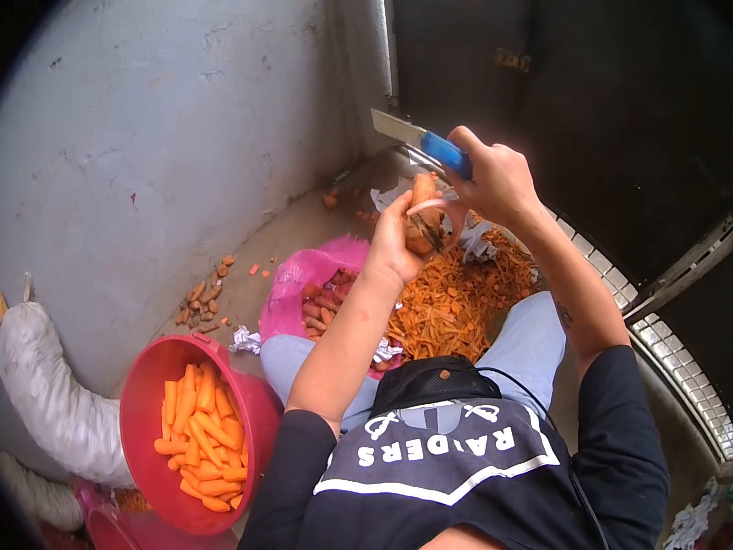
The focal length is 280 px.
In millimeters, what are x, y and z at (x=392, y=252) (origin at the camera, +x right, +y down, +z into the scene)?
(28, -25, 308)

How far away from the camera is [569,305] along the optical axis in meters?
0.26

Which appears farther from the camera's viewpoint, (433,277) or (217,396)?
(433,277)

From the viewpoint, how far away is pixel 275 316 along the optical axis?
2.509 feet

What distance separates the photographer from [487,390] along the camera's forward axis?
15.33 inches

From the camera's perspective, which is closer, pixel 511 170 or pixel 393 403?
pixel 511 170

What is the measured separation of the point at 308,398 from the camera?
12.46 inches

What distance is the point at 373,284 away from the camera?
309 mm

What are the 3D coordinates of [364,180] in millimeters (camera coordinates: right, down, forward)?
(-16, -525, 1507)

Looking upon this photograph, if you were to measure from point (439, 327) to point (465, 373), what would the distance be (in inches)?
19.19

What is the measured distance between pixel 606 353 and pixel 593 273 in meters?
0.10

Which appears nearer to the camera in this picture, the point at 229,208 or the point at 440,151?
the point at 440,151

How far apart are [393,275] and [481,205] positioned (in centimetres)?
12.2

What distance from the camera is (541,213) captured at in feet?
0.81

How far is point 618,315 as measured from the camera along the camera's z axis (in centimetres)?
23.6

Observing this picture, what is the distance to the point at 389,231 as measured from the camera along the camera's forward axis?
1.009ft

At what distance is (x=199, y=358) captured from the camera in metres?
0.62

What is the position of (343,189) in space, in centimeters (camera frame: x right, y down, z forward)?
(-12.4, -44.7, 142.5)

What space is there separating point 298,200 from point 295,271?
2.472ft

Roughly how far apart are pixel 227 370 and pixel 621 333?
0.63m

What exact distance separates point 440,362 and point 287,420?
25.4cm

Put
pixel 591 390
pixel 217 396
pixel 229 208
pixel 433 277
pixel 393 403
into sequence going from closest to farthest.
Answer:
pixel 591 390
pixel 393 403
pixel 217 396
pixel 433 277
pixel 229 208

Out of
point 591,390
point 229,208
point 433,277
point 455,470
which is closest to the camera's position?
point 455,470
